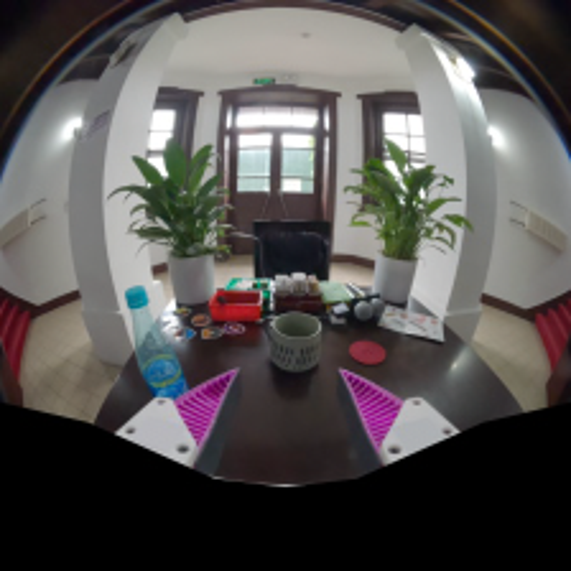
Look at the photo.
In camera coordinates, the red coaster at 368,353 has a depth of 47.5 cm.
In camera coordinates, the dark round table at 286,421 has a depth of 30.9 cm.
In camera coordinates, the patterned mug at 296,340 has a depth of 38.8 cm.
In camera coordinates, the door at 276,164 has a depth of 325.3 cm.
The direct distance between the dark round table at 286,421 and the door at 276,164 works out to 366.1 cm.
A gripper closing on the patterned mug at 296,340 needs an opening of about 9.7 cm.
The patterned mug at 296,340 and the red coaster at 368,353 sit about 20.0 cm from each other.
